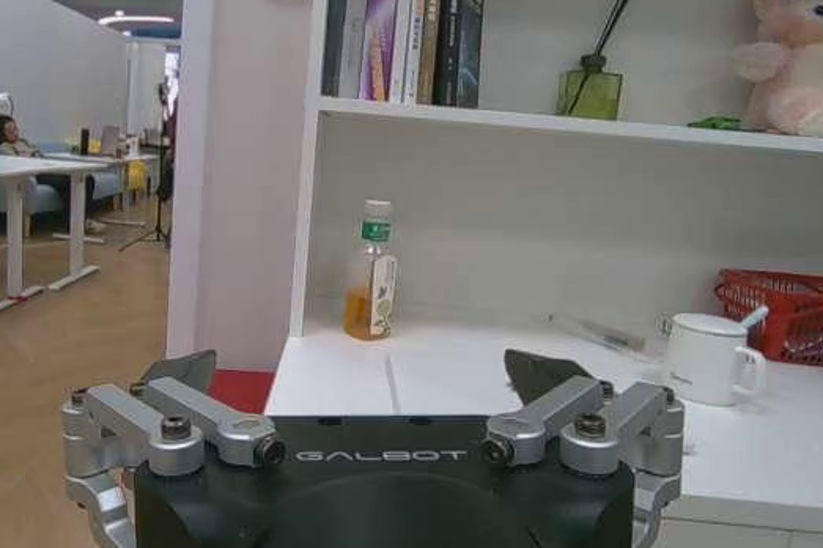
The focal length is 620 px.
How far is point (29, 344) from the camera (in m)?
2.776
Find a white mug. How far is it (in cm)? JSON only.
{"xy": [710, 364], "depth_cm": 76.0}
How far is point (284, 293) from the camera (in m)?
1.141
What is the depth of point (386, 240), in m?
0.903
